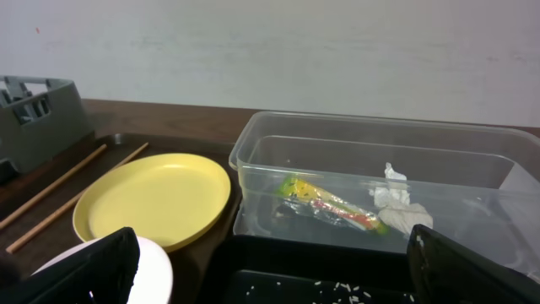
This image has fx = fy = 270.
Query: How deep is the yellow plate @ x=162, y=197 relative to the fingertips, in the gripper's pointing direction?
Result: The yellow plate @ x=162, y=197 is 23.1 cm ahead.
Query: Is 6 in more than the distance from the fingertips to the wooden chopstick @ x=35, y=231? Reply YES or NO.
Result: NO
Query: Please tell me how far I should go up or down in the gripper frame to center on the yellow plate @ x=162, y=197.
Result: The up/down offset of the yellow plate @ x=162, y=197 from the tool axis, in the end effector's frame, is 13.5 cm down.
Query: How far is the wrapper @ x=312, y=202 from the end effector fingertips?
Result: It measures 19.3 cm.
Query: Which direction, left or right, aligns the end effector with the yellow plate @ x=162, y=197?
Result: Hmm, left.
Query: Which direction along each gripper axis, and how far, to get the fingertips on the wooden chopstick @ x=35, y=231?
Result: Move 26.9 cm to the left, 14.3 cm down and 17.1 cm forward.
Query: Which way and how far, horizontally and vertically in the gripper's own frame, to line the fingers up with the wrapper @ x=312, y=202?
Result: The alignment correction needed for the wrapper @ x=312, y=202 in the end effector's frame is 4.5 cm to the right and 9.4 cm down.
